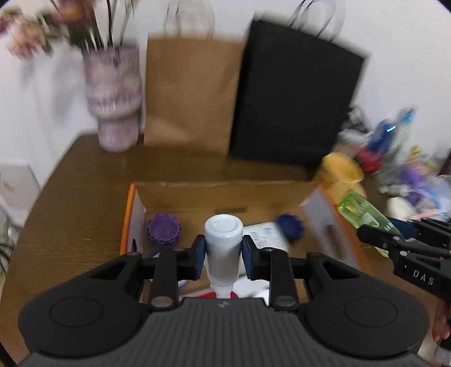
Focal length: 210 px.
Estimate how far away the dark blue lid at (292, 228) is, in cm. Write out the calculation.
Actual size ≈ 5.3 cm
Opposite edges: (283, 213), (299, 239)
Apparent size = √((299 − 283)² + (239 − 213)²) = 31 px
Depth = focal length × actual size ÷ apparent size = 210 × 5.3 ÷ 31 = 35.9 cm
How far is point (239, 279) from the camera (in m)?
0.264
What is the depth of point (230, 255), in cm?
13.3
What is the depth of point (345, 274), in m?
0.077
